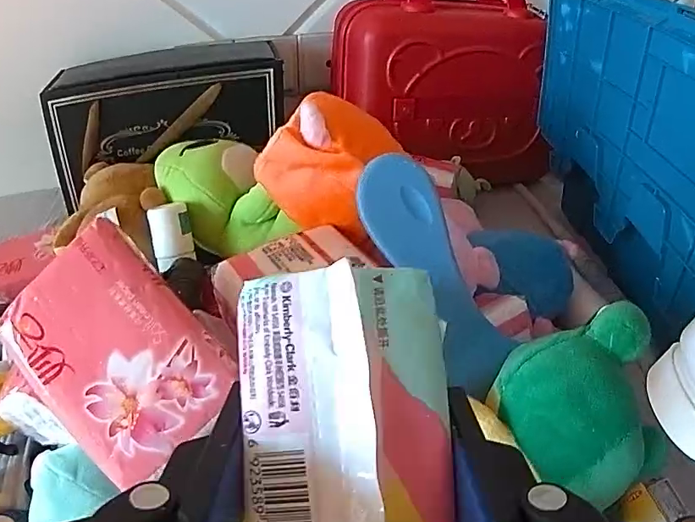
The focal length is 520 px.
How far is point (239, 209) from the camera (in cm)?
42.0
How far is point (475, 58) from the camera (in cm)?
53.5
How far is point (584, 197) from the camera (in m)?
0.49
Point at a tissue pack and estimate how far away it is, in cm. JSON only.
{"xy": [345, 439], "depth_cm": 8.9}
